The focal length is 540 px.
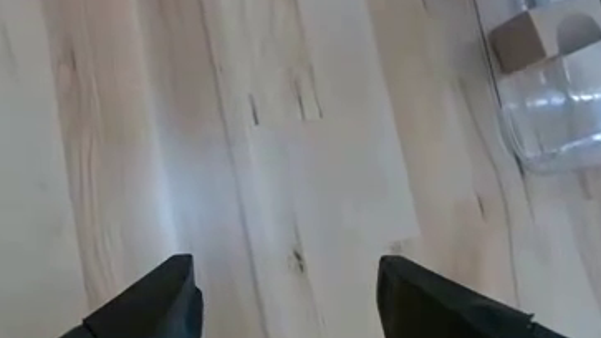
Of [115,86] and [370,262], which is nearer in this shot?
[115,86]

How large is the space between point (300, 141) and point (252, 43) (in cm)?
5.7

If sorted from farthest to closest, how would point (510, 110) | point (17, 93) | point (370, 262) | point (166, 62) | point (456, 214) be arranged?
point (510, 110) → point (456, 214) → point (370, 262) → point (166, 62) → point (17, 93)

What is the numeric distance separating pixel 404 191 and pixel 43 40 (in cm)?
19.8

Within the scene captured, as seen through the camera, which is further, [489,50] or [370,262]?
[489,50]

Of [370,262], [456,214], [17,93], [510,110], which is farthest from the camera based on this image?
[510,110]

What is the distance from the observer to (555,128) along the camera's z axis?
35.3 centimetres

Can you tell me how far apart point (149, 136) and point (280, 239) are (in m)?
0.08

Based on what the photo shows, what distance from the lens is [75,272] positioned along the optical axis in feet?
0.73

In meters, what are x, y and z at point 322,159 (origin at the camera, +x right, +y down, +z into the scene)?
(0.010, -0.005, 0.283)

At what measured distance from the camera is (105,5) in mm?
252

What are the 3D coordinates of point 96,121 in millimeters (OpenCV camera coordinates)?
(-94, -22, 239)

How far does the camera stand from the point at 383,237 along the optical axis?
0.29m

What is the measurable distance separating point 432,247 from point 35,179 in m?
0.20

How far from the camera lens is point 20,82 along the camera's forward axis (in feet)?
0.75

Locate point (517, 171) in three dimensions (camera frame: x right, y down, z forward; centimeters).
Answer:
(12.8, 0.2, 33.4)

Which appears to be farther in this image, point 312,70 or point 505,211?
point 505,211

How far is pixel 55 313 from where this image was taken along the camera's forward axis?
0.21m

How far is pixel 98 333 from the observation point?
0.07 m

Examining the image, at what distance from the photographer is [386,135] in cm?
30.2

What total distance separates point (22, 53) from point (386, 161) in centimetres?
19.0

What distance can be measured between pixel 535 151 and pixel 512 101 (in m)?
0.03

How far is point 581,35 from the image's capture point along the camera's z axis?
1.128ft
